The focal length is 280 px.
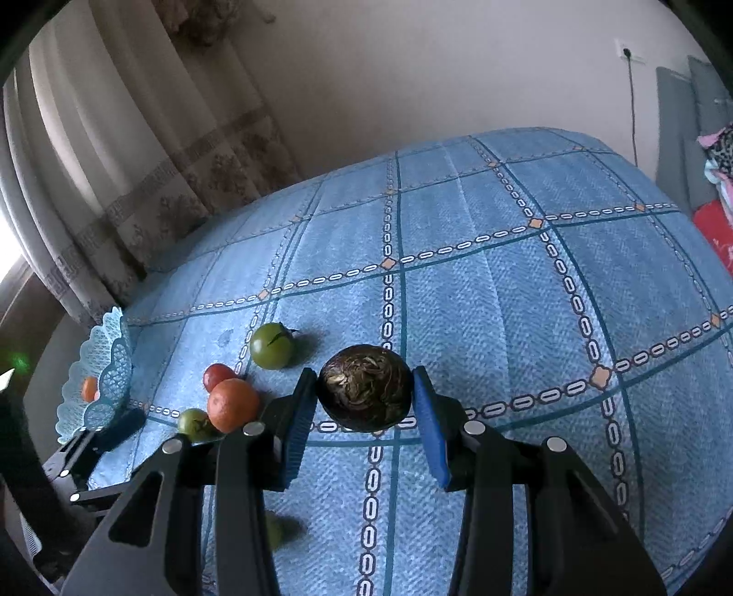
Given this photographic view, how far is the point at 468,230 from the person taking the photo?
216mm

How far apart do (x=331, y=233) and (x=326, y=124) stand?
2.828ft

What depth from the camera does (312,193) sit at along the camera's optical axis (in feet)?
1.307

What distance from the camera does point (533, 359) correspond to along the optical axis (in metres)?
0.132

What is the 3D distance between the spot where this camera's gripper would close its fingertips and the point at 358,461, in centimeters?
4.9

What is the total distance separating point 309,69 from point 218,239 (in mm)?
800

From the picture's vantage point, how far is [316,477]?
5.35 inches

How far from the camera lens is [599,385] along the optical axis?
103 mm

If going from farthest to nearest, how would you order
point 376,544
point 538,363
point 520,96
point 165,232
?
point 520,96 → point 165,232 → point 538,363 → point 376,544

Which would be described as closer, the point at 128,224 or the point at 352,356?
the point at 352,356

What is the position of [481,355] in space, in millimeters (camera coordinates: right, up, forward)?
(67, -30, 149)

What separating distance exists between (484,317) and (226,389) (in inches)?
6.71

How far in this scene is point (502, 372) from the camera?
137mm

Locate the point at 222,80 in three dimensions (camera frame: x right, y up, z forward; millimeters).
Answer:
(-513, 807, 690)

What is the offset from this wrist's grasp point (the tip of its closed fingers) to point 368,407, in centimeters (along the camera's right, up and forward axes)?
(0.1, -0.4, -2.4)

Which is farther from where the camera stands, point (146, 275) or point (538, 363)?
point (146, 275)

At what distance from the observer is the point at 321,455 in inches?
5.69

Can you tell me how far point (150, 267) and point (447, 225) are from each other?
55.2 cm

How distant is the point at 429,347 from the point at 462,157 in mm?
271

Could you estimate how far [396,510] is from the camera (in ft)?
0.365

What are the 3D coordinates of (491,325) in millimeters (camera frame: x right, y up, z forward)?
(77, -13, 157)

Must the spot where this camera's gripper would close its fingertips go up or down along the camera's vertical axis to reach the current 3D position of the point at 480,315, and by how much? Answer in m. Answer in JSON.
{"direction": "up", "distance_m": 0.029}

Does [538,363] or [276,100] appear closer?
[538,363]

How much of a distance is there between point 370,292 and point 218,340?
15.4 centimetres

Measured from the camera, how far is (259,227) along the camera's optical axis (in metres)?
0.377

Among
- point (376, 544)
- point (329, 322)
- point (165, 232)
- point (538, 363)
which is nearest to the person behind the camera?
point (376, 544)

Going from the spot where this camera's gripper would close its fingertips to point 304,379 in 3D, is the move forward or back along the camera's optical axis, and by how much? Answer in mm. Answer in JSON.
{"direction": "back", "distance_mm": 22}
